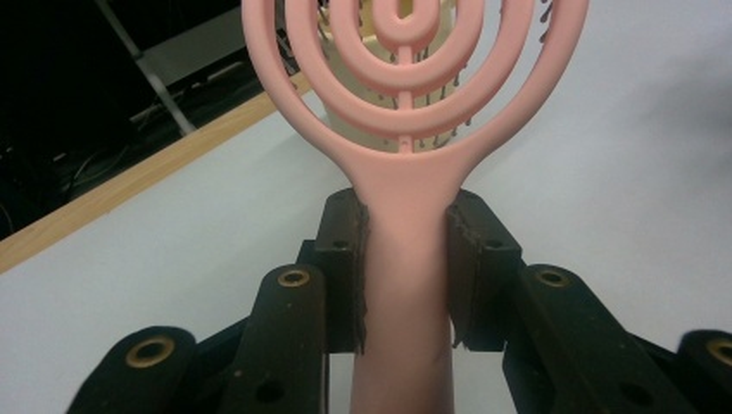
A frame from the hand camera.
Q1. How far off is the surface at column 422, row 245 from whoever took this picture?
A1. It's 0.082m away.

Q2. Is it the case that the surface at column 534, row 249 lies farther from the camera than the surface at column 451, row 178? (yes/no)
A2. yes

Q3. Give me the depth of the surface at column 239, row 156.
A3. 0.365m, roughly.

Q4. Let me know how far beyond the surface at column 465, row 380 the surface at column 90, row 175 sits along the viewing direction.
A4. My estimate is 1.457m.

Q5. Give an estimate of the distance between the surface at column 451, row 178 and the surface at column 64, row 213.
A5. approx 0.468m

Q6. i need the depth for the surface at column 64, row 213
A6. Maybe 0.399m.

